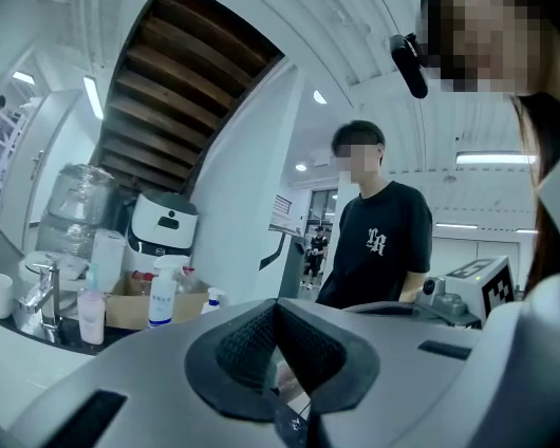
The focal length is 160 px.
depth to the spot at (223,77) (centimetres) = 111.1
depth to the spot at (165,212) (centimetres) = 105.4
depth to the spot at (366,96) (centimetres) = 126.3
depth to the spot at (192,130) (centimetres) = 149.7
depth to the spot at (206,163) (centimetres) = 212.8
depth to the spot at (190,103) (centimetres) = 124.2
